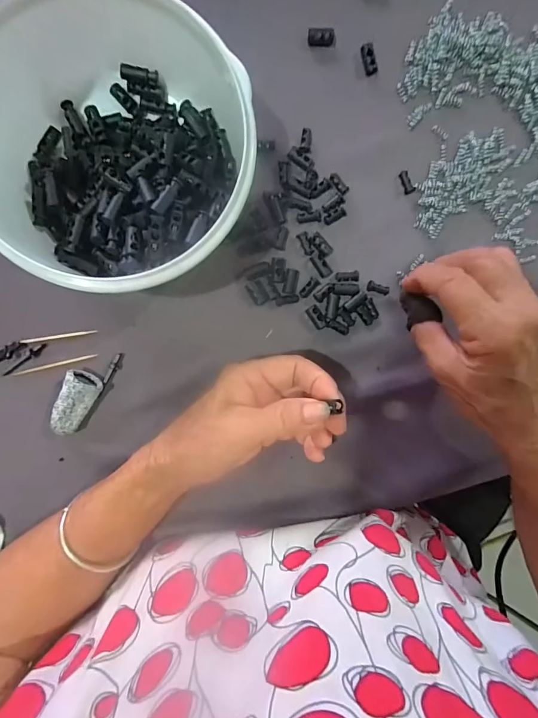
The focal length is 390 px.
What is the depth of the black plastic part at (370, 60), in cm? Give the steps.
Edge pixels: (365, 43), (372, 76)
Physical span ~ 2.4 cm
Span in the image = sqrt((372 - 365)**2 + (76 - 43)**2) = 34 px
Distance = focal length * physical span / span in the image = 390 * 2.4 / 34 = 27.5 cm
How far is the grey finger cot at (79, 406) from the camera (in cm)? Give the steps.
Edge pixels: (87, 371), (62, 435)
Physical span ~ 5.0 cm
Span in the image = sqrt((87 - 62)**2 + (435 - 371)**2) = 69 px
Distance = focal length * physical span / span in the image = 390 * 5.0 / 69 = 28.3 cm
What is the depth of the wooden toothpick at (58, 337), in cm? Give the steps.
Edge pixels: (20, 342), (97, 331)
Physical span ~ 5.7 cm
Span in the image = sqrt((97 - 20)**2 + (342 - 331)**2) = 78 px
Distance = focal length * physical span / span in the image = 390 * 5.7 / 78 = 28.5 cm
